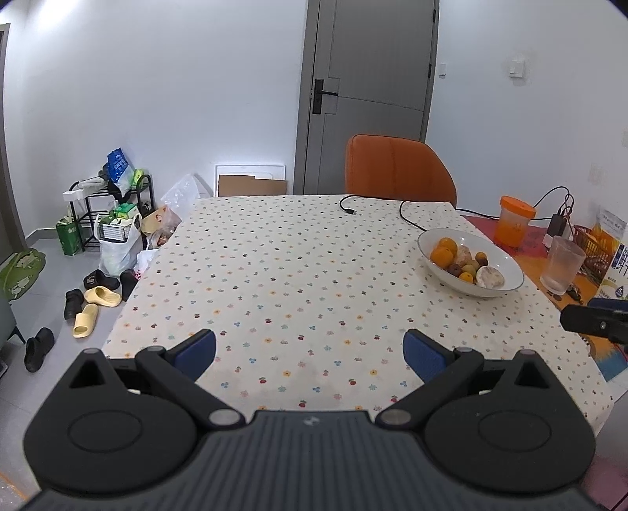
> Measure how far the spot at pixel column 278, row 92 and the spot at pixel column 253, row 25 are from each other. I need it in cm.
49.8
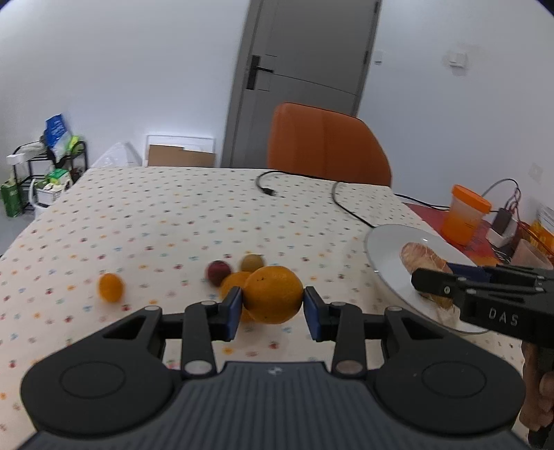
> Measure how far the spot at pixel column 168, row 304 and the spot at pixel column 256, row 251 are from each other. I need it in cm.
12.3
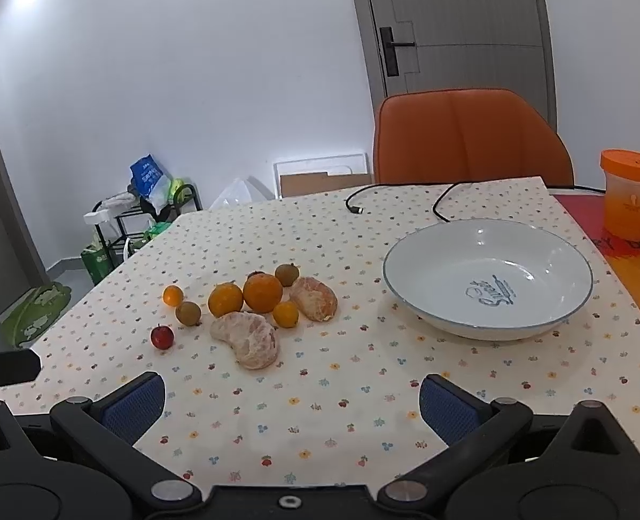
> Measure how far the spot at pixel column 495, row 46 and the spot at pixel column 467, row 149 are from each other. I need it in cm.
110.6
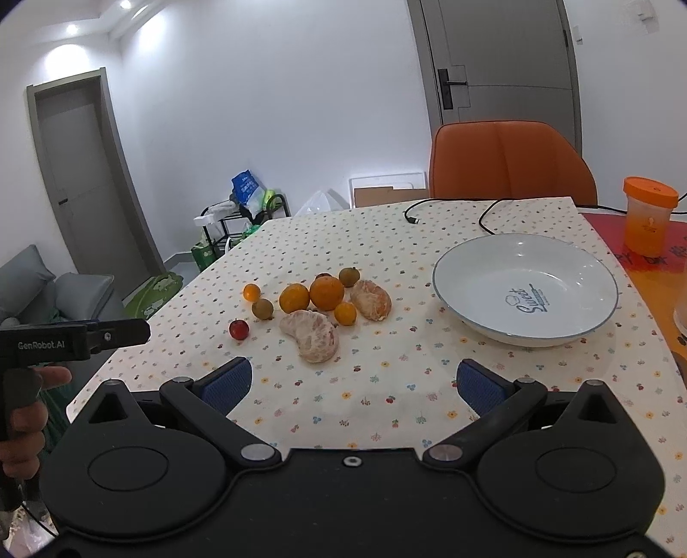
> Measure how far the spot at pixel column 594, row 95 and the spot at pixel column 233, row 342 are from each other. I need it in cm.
179.6
